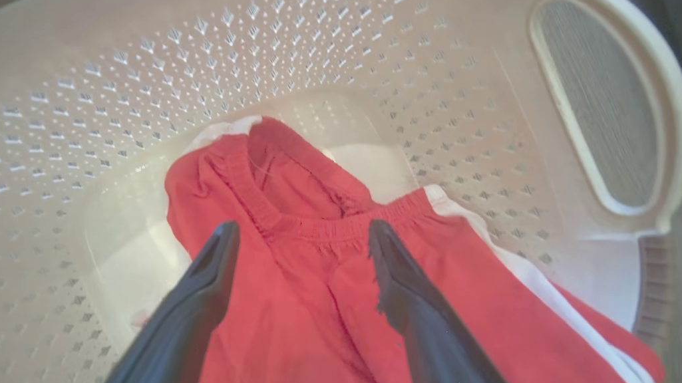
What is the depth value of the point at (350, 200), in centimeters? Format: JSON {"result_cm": 24.1}
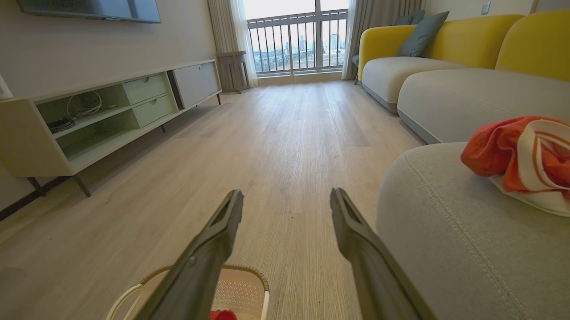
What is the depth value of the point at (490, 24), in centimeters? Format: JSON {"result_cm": 149.8}
